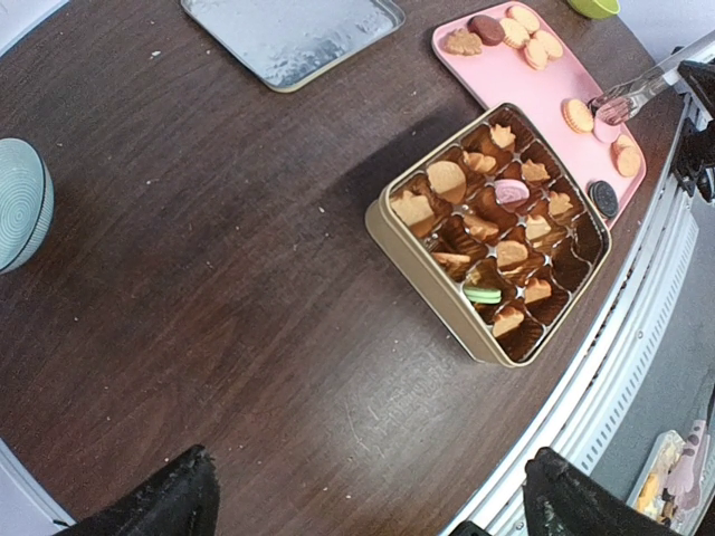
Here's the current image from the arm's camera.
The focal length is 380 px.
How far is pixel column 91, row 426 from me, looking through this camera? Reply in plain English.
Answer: The estimated depth of pixel column 91, row 426 from the camera is 23.9 centimetres.
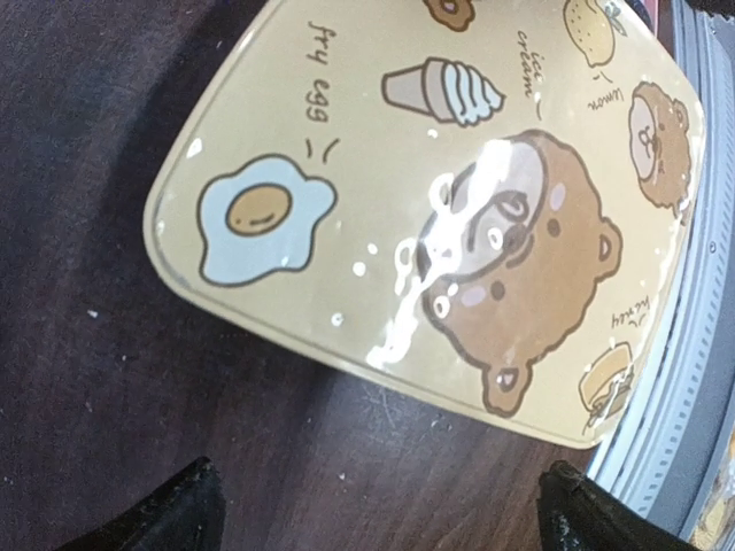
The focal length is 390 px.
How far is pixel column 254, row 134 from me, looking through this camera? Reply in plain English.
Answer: The estimated depth of pixel column 254, row 134 from the camera is 8.1 centimetres.
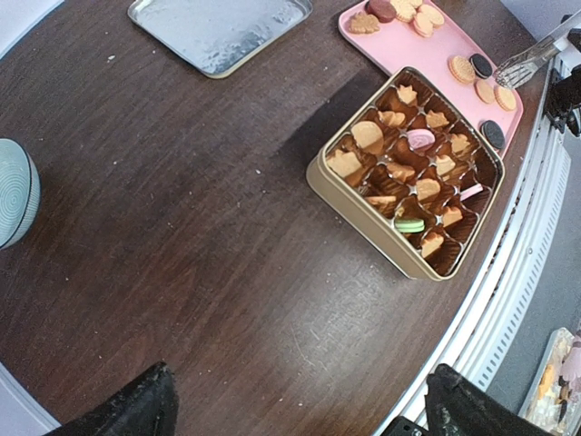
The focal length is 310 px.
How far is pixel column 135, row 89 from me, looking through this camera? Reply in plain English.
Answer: The estimated depth of pixel column 135, row 89 from the camera is 28.7 centimetres.
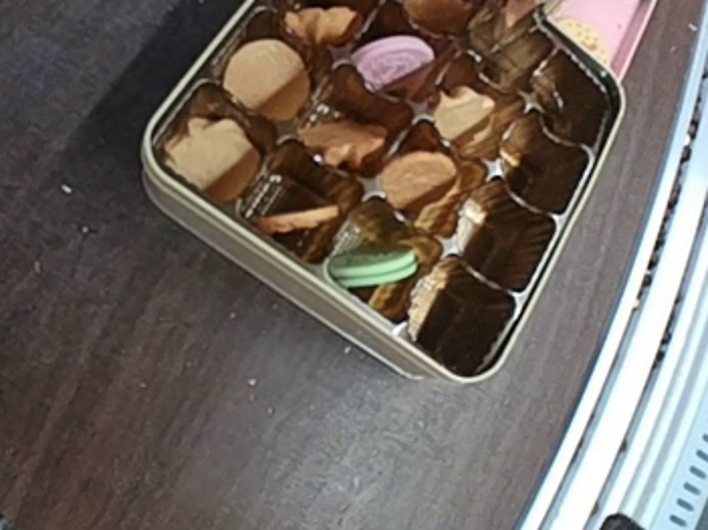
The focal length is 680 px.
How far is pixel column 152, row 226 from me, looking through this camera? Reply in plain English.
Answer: The estimated depth of pixel column 152, row 226 from the camera is 30.9 centimetres.
